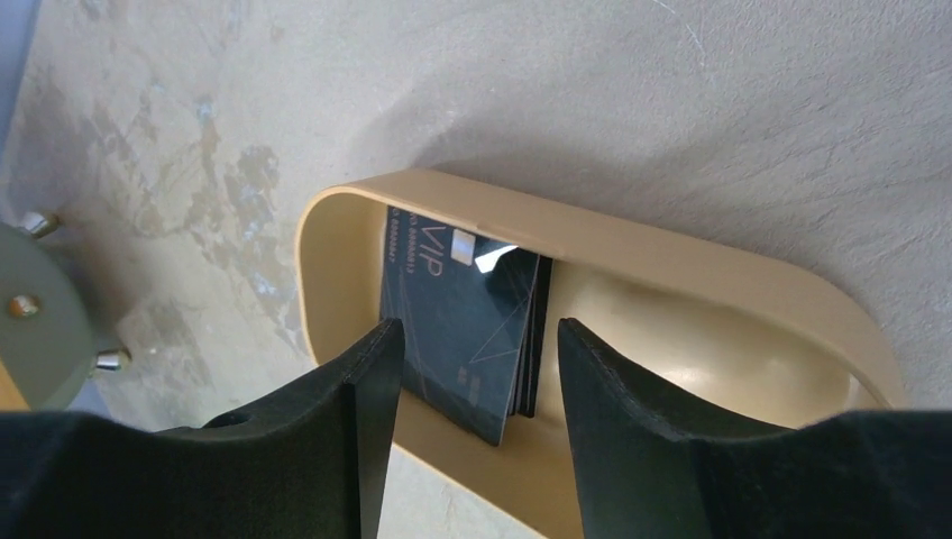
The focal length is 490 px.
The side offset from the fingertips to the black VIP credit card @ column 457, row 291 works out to 0.8cm to the left.
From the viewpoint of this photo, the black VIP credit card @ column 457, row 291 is 16.7cm away.
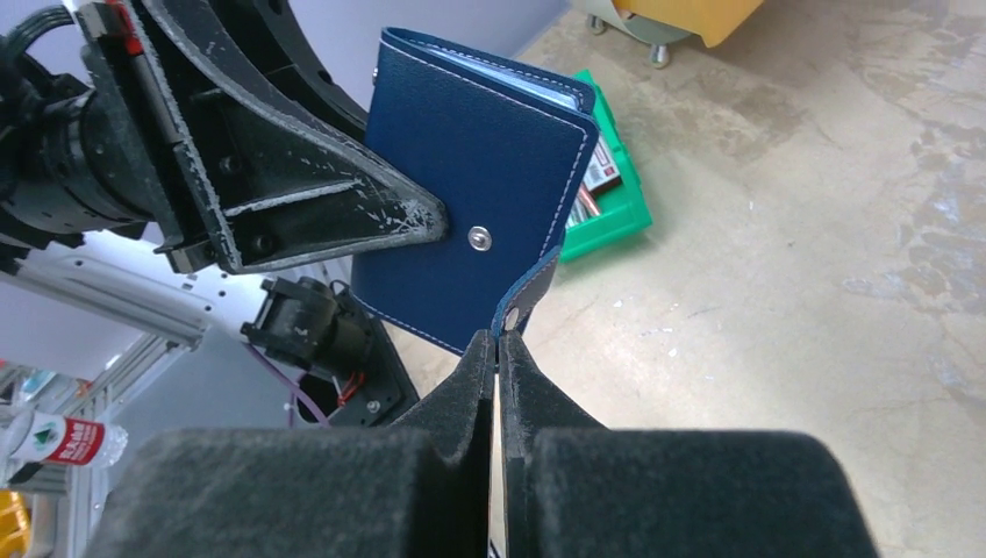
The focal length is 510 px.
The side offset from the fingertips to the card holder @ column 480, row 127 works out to 0.5cm to the left.
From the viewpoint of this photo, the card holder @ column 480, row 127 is 15.5cm away.
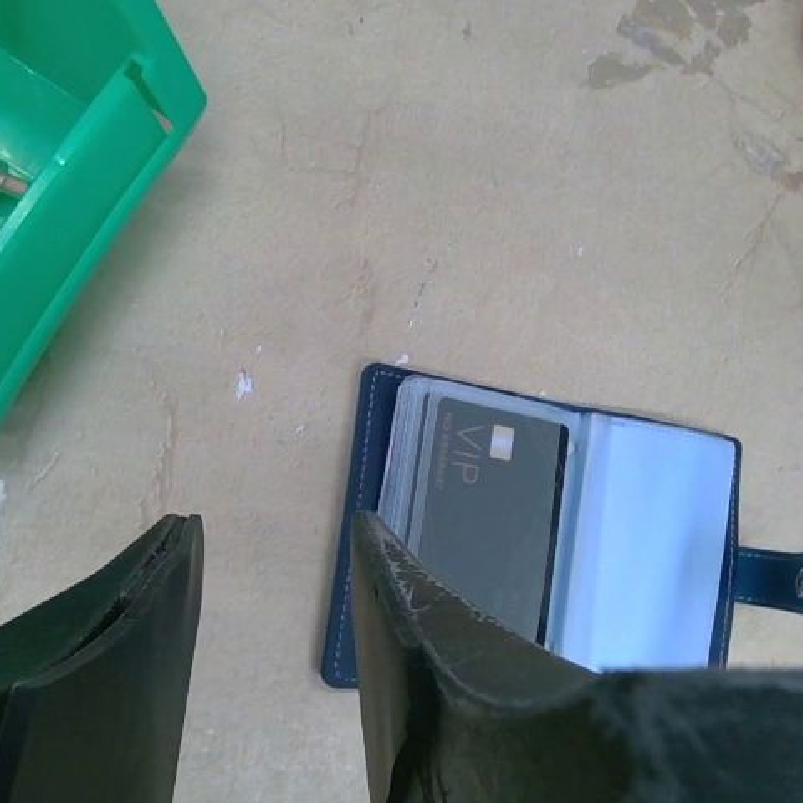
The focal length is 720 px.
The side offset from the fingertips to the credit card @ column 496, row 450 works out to 6.8cm to the right.
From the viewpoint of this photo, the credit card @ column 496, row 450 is 23.6cm away.
